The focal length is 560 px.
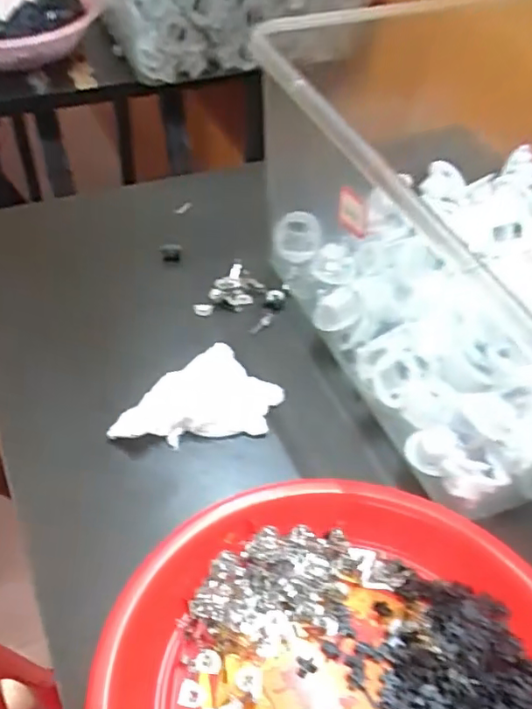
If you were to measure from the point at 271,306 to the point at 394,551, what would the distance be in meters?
0.217

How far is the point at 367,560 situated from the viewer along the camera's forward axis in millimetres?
295

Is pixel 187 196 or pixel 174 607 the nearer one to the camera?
pixel 174 607

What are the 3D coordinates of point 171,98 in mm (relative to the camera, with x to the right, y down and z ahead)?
(-124, -293, 822)

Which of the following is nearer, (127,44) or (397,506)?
(397,506)

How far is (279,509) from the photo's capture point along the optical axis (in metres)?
0.294

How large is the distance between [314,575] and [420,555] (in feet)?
0.191

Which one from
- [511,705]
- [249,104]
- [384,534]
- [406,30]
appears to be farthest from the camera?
[249,104]

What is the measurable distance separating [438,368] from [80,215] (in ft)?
1.187

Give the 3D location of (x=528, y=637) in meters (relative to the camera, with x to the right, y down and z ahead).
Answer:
(0.131, 0.142, 0.264)

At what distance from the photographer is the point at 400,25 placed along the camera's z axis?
2.038 feet

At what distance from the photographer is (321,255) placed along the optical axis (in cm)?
46.1

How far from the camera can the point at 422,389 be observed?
0.363 m

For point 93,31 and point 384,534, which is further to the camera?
point 93,31

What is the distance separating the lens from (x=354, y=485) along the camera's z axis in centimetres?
31.0

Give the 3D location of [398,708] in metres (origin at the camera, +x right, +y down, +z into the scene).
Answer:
(0.064, 0.165, 0.234)

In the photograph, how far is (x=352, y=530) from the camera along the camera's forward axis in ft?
0.982

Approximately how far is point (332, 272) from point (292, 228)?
4.3 cm

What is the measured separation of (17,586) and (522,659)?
97.9 centimetres

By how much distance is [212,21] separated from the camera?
0.677 metres

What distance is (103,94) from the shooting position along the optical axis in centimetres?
68.0

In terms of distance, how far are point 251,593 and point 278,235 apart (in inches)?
10.99

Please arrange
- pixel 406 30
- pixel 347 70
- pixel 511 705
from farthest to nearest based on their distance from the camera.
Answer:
pixel 347 70 > pixel 406 30 > pixel 511 705
